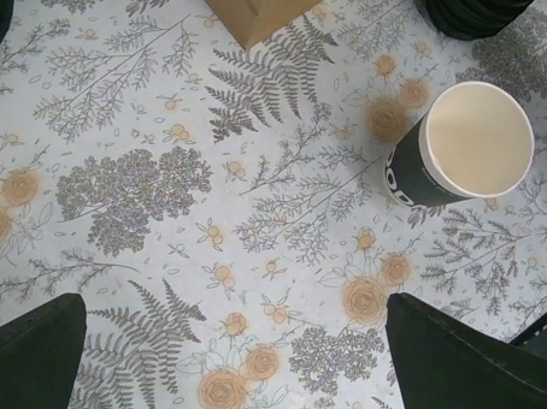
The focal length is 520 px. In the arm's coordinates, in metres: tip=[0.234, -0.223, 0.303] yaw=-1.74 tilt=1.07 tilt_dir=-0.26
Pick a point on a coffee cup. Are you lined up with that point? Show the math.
Coffee cup: pixel (462, 158)
Going straight down, the gripper lands at: (185, 319)
Error right in the image ≈ 0.210 m
Error up in the image ≈ 0.126 m
Image right, in the arm's axes = (cos(yaw), sin(yaw)) = (cos(-1.74), sin(-1.74)) = (-0.168, -0.986)
Image up, in the arm's axes = (-sin(yaw), cos(yaw)) = (0.986, -0.168)
Move = error right × image right + error up × image up = 0.210 × (-0.168, -0.986) + 0.126 × (0.986, -0.168) = (0.089, -0.228) m
New position = tip + move = (0.234, -0.223) + (0.089, -0.228) = (0.323, -0.451) m
Length of the move = √(0.089² + (-0.228)²) = 0.245 m
Lined up (within 0.02 m)? 0.245 ≥ 0.02, so no
